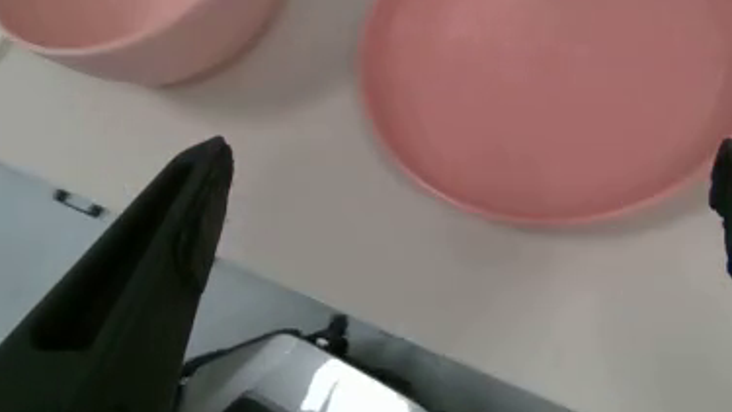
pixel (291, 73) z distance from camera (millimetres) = 316
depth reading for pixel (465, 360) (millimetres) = 245
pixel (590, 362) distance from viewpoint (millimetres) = 229
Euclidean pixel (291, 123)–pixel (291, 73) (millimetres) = 28
